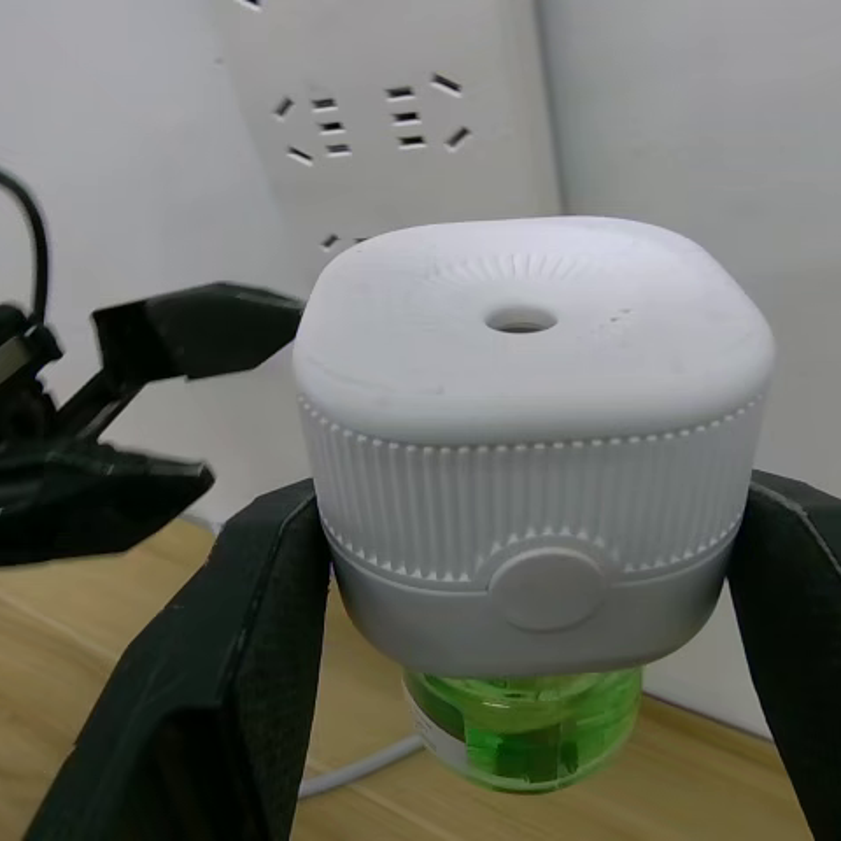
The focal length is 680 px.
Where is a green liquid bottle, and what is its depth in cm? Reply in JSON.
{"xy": [517, 717], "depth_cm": 9.2}
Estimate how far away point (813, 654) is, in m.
0.07
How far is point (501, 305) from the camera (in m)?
0.08
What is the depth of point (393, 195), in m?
0.20
